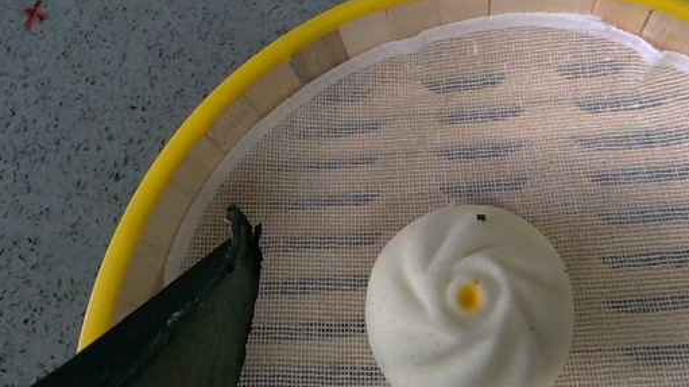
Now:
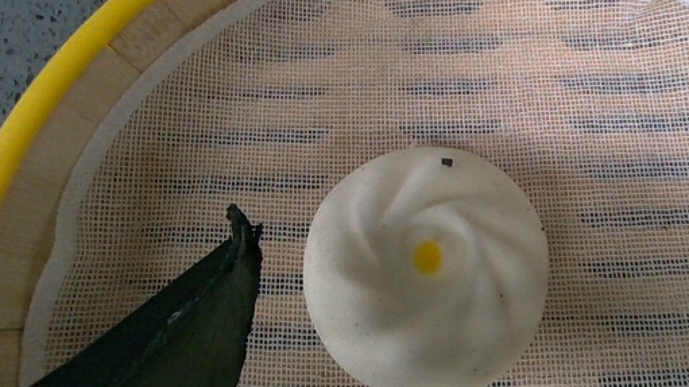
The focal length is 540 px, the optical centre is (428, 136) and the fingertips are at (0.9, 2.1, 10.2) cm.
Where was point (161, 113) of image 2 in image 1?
[241, 186]
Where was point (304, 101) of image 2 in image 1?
[357, 170]
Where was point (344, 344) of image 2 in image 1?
[403, 375]
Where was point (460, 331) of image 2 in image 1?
[499, 359]
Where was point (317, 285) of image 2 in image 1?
[378, 325]
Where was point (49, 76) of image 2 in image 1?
[161, 161]
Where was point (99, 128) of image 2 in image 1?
[194, 201]
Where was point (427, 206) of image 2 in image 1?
[466, 255]
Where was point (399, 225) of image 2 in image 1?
[444, 272]
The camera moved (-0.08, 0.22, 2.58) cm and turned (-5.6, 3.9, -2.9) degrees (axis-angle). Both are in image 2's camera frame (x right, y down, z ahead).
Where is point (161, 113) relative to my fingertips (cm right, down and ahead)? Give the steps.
In image 1: (241, 186)
Lens distortion: small
Without the rotation = (241, 186) rotated by (5.6, -3.9, 2.9) degrees = (198, 123)
Shift in x = 198 - 161 = 37 px
Pixels from centre = 198 - 428 = -230 px
Depth = (focal length * move right - pixels from centre * move ahead) / shift = (540 * (-0.08) - (-230) * 2.58) / 37 = (-43.2 - (-593.4)) / 37 = 550.2 / 37 = 14.9 cm
Right of the camera = (x - centre x) * depth / focal length = (161 - 428) * 14.9 / 540 = -7.4 cm
Down from the camera = (y - centre y) * depth / focal length = (113 - 136) * 14.9 / 540 = -0.6 cm
From the fingertips = (right, down, depth) - fingertips = (-7.4, -0.6, 14.9) - (0.9, 2.1, 10.2) = (-8.3, -2.7, 4.7) cm
Would closing now pinch that exact spot? no
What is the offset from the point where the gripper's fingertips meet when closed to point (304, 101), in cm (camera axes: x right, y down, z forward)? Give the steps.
In image 1: (357, 170)
Lens distortion: small
Without the rotation = (357, 170) rotated by (5.6, -3.9, 2.9) degrees = (319, 113)
Shift in x = 319 - 304 = 15 px
Pixels from centre = 319 - 428 = -109 px
Depth = (focal length * move right - pixels from centre * move ahead) / shift = (540 * (-0.08) - (-109) * 2.58) / 15 = (-43.2 - (-281.22)) / 15 = 238.02 / 15 = 15.9 cm
Right of the camera = (x - centre x) * depth / focal length = (304 - 428) * 15.9 / 540 = -3.7 cm
Down from the camera = (y - centre y) * depth / focal length = (101 - 136) * 15.9 / 540 = -1.0 cm
From the fingertips = (right, down, depth) - fingertips = (-3.7, -1.0, 15.9) - (0.9, 2.1, 10.2) = (-4.6, -3.1, 5.7) cm
Would closing now pinch that exact spot? no
